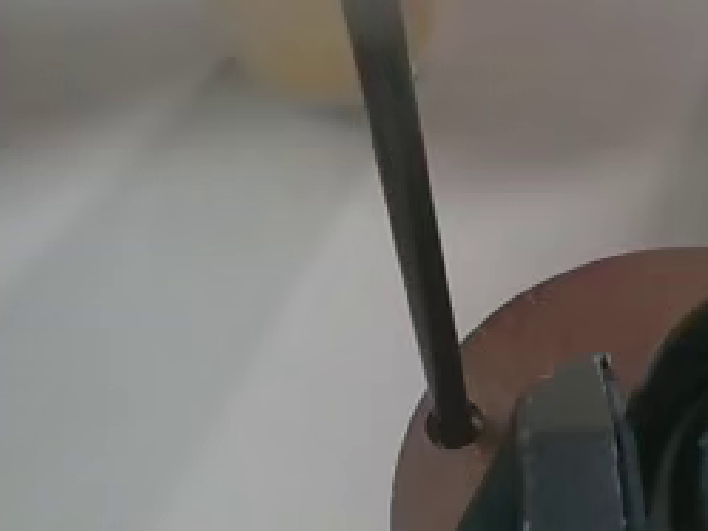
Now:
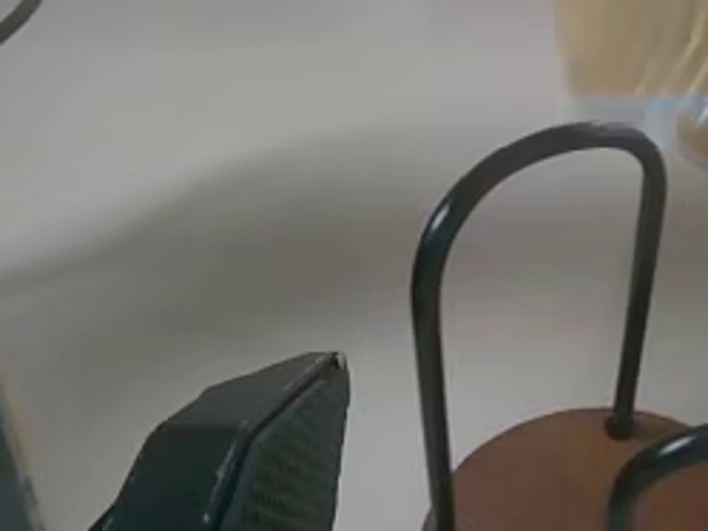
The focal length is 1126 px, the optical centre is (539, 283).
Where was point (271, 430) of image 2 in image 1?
on the gripper
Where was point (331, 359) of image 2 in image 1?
on the gripper
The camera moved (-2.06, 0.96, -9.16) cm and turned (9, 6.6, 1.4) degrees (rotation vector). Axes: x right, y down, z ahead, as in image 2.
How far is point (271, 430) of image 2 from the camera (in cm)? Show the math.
In image 1: it moves with the camera, so can't triangulate
Depth by eye ≈ 8.0 cm
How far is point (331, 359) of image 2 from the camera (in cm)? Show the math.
In image 1: it moves with the camera, so can't triangulate
Depth by eye ≈ 9.9 cm
